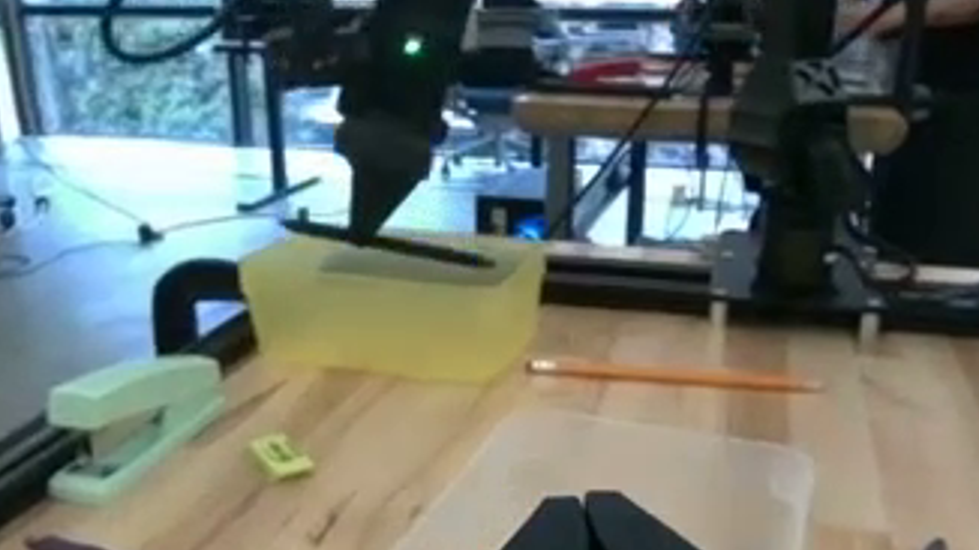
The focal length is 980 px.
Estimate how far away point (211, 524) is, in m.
0.455
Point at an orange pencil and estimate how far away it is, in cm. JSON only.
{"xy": [548, 368], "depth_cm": 63.3}
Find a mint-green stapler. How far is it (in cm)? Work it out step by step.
Location: (139, 404)
Opposite edges: (125, 366), (142, 472)
Apparent size = sqrt((142 - 125)^2 + (472 - 366)^2) = 107 px
Actual size ≈ 5.6 cm
Depth = focal length * actual size / apparent size = 980 * 5.6 / 107 = 51.3 cm
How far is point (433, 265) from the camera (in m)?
0.737
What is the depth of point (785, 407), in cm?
58.3
